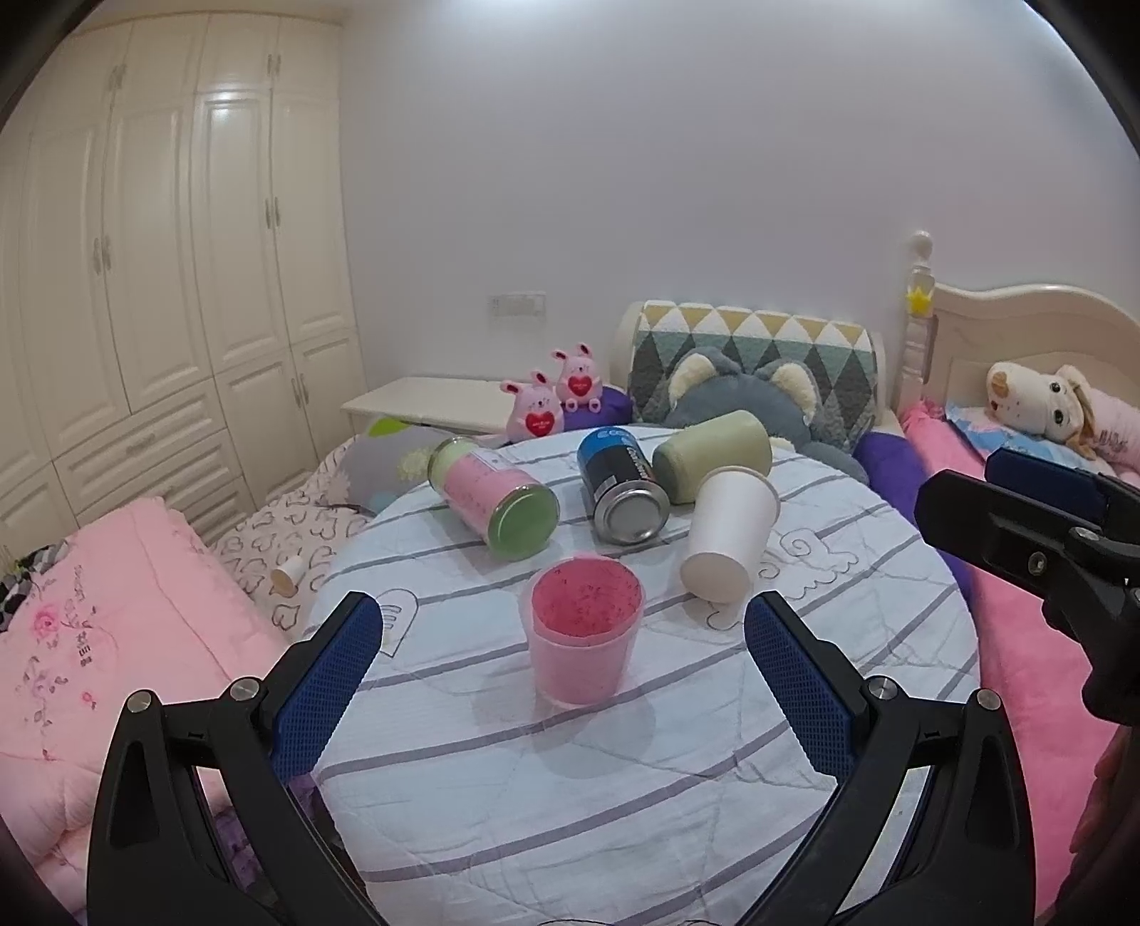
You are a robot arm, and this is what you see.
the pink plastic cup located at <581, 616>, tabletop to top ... 64 mm
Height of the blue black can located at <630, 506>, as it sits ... 59 mm
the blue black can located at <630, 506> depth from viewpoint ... 353 mm
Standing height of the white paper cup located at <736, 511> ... 65 mm
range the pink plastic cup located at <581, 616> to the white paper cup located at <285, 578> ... 984 mm
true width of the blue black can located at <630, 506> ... 58 mm
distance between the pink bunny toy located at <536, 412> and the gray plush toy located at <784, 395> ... 572 mm
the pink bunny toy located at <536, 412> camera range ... 854 mm
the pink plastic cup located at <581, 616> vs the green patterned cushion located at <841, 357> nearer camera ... the pink plastic cup
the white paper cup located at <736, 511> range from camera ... 303 mm
